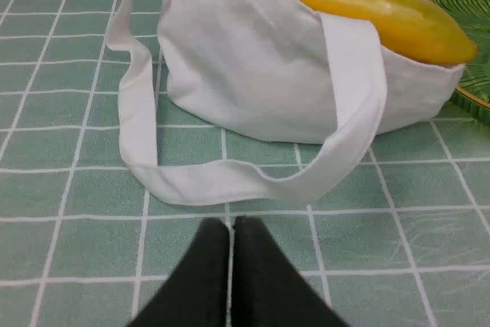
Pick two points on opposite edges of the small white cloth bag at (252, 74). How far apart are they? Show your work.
Actual size ≈ 13.0 cm
Opposite edges: (169, 203), (300, 2)
Size in the image = √((300 - 169)² + (203 - 2)²) = 240 px
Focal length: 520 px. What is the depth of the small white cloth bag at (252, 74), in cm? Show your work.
Distance = focal length · actual size / size in the image = 520 · 13.0 / 240 = 28.2 cm
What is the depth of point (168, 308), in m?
0.08
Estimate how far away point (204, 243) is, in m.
0.10
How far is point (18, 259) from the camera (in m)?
0.27
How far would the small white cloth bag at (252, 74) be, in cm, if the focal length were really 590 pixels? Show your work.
Distance = focal length · actual size / size in the image = 590 · 13.0 / 240 = 32.0 cm
